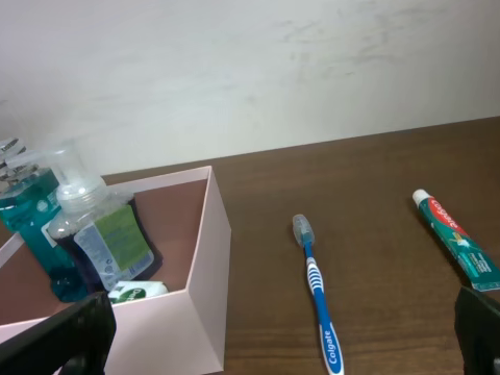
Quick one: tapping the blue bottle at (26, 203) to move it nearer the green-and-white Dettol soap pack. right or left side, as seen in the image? left
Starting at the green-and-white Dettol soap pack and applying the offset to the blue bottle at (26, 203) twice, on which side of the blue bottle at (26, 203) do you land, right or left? left
